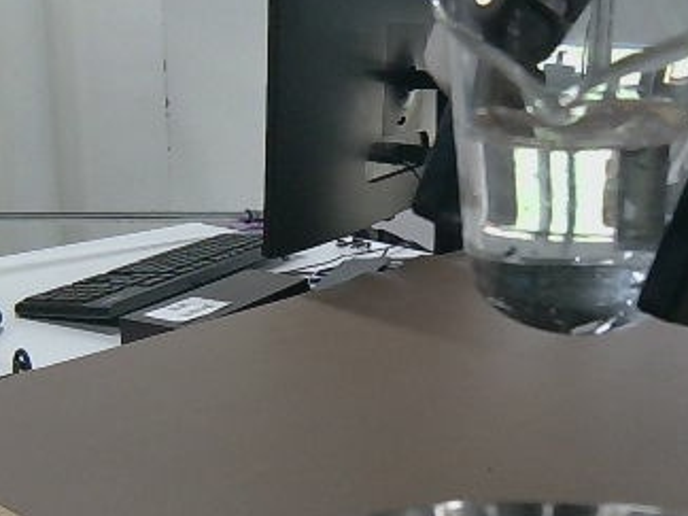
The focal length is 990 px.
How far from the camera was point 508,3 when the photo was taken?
0.167 m

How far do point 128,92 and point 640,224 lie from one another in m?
2.392

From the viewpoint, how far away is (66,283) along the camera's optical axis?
1.344m

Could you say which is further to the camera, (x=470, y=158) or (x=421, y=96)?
(x=421, y=96)

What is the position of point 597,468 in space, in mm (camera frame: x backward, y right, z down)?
(-582, 154, 128)

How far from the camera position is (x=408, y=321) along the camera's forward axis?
87.1 centimetres

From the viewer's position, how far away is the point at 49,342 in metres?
1.099

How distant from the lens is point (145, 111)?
244.4 centimetres

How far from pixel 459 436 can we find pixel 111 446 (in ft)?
0.709

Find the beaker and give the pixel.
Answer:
(585, 113)

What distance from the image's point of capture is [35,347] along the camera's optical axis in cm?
109.0

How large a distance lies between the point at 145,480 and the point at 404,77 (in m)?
0.699

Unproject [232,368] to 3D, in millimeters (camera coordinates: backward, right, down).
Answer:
(-749, -83, 83)

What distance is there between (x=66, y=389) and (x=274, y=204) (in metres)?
0.311

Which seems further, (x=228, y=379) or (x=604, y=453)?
(x=228, y=379)

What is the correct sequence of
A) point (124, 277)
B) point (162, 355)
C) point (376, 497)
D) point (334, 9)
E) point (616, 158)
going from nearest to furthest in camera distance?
point (616, 158) → point (376, 497) → point (162, 355) → point (334, 9) → point (124, 277)

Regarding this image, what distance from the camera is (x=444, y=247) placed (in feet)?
3.767

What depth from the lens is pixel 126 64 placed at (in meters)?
2.454
